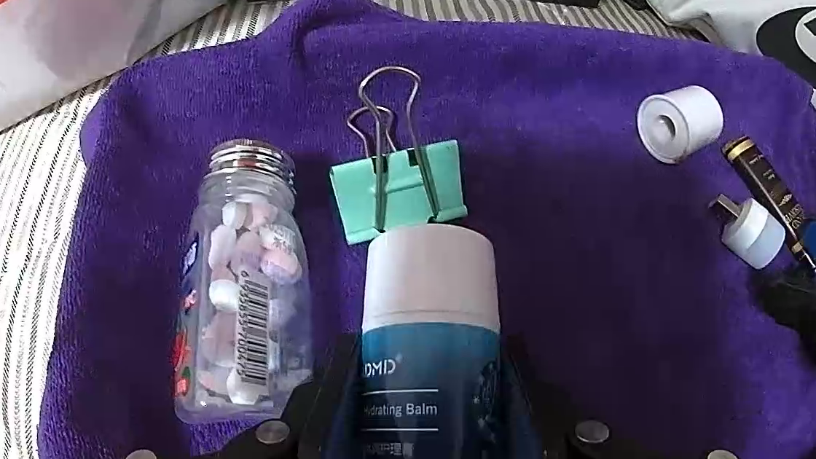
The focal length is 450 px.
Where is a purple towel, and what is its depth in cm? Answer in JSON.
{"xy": [625, 294], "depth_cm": 14.7}
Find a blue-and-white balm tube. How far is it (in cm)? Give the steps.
Location: (430, 377)
Edges: (361, 379), (499, 379)
Span in the image = 499 - 361 = 138 px
True span ≈ 3.1 cm
Distance = focal length · true span / span in the image = 450 · 3.1 / 138 = 10.1 cm
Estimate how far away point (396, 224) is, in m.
0.145
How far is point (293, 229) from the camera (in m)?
0.127
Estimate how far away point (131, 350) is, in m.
0.108
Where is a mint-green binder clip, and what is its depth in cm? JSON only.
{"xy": [398, 186], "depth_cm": 14.0}
